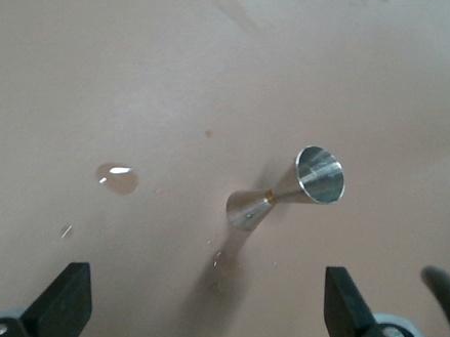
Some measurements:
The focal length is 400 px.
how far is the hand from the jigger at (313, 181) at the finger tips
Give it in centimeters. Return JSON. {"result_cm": 18.6}
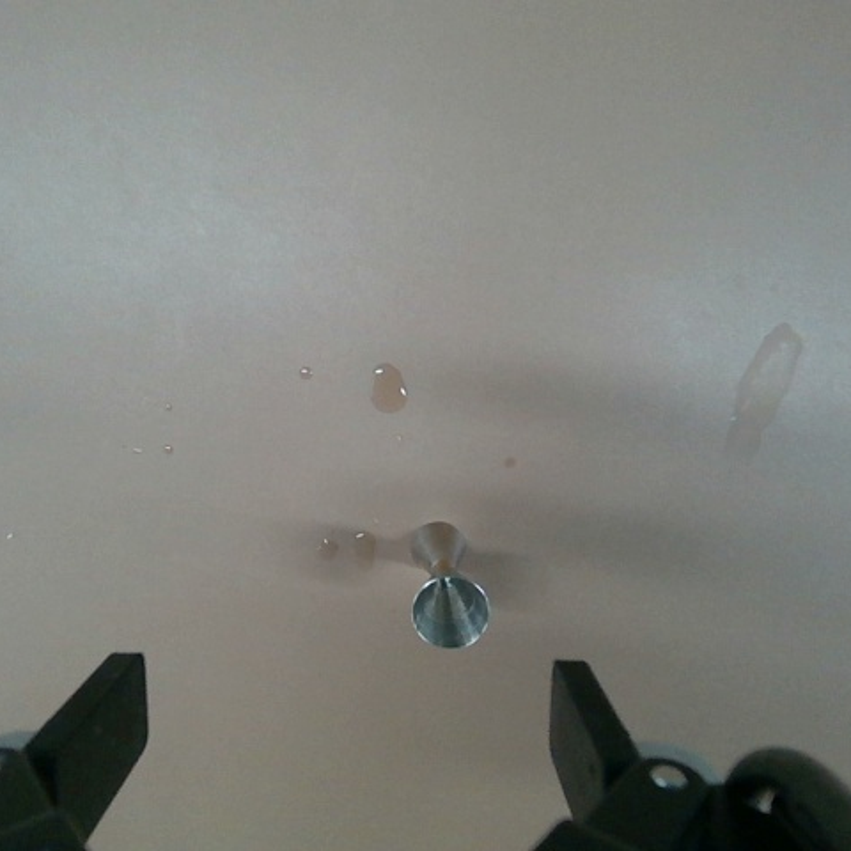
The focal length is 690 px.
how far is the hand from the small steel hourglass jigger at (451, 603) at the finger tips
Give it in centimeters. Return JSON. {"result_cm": 27.8}
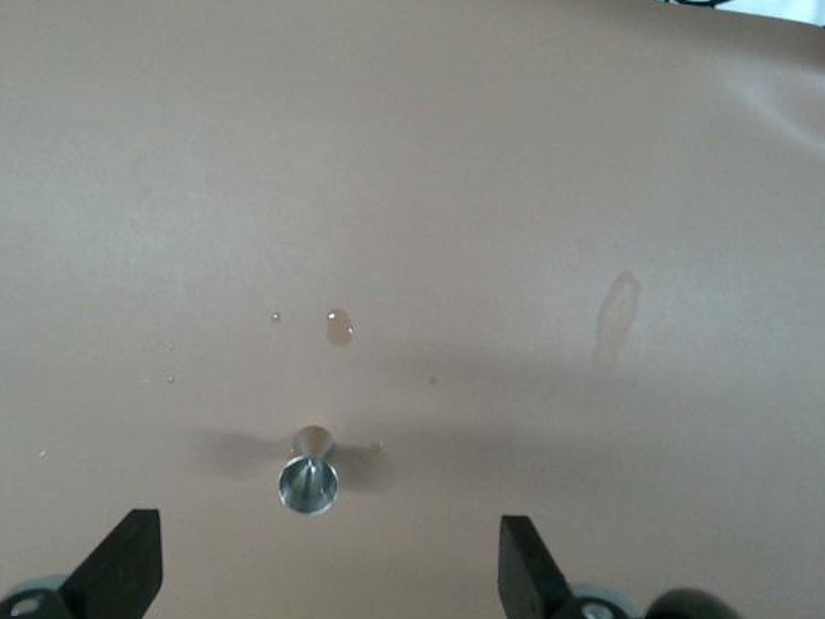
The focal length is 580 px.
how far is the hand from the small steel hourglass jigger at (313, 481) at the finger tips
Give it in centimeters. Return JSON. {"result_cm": 31.9}
